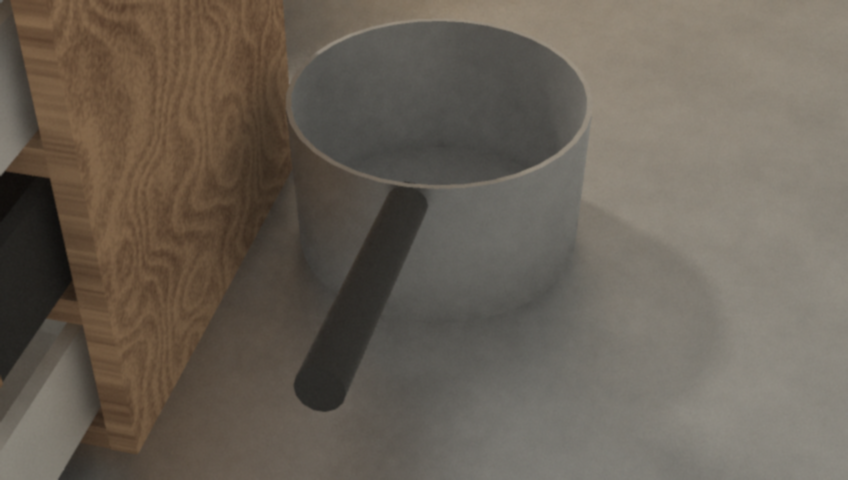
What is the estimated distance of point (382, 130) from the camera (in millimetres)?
840

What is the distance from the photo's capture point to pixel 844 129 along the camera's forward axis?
34.62 inches

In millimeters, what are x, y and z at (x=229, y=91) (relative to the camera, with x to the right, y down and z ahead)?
(-104, -79, 711)

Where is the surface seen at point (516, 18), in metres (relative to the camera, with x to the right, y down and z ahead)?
(0.069, -0.165, 0.991)

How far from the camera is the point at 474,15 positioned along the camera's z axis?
0.995 meters

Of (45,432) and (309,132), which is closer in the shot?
(45,432)

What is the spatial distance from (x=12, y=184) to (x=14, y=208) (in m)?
0.107

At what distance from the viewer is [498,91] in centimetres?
82.1

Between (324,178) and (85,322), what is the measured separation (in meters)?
0.155

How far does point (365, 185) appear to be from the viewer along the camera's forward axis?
2.242 ft

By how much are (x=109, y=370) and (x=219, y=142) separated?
5.71 inches

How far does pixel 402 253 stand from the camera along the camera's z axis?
62.8 cm

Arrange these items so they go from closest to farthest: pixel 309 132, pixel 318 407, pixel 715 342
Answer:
pixel 318 407, pixel 715 342, pixel 309 132

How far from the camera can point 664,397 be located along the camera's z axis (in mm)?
691

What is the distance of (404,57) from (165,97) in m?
0.221

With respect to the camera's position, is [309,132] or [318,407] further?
[309,132]

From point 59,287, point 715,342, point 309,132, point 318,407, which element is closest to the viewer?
point 318,407

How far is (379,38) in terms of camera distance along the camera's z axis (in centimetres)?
80.0

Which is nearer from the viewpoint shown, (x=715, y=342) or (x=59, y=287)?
(x=59, y=287)

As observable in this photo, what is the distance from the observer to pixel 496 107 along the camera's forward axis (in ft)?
2.717

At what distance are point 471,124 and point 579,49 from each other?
154mm

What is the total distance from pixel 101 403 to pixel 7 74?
185 mm

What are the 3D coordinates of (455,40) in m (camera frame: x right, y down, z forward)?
(0.019, -0.121, 0.809)
